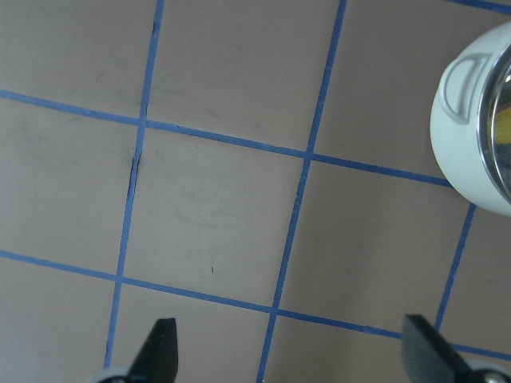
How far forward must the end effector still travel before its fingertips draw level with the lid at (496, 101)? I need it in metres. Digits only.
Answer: 0.224
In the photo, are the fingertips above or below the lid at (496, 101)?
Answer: below
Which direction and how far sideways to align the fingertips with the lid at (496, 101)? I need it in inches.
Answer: 9.0 right
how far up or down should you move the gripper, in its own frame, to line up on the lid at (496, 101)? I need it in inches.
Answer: 5.0 up
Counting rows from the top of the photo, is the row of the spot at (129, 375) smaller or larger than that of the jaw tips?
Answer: larger
